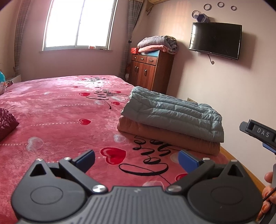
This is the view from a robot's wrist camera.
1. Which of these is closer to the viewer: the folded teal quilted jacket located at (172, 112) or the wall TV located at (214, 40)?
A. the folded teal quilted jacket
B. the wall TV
A. the folded teal quilted jacket
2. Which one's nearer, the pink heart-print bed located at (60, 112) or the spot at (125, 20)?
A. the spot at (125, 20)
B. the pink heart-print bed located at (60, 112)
B. the pink heart-print bed located at (60, 112)
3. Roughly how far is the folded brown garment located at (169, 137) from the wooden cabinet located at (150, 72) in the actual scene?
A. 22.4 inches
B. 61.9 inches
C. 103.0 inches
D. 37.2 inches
B. 61.9 inches
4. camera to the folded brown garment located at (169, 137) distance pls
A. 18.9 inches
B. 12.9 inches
A. 18.9 inches
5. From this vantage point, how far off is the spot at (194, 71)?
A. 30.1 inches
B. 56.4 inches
B. 56.4 inches
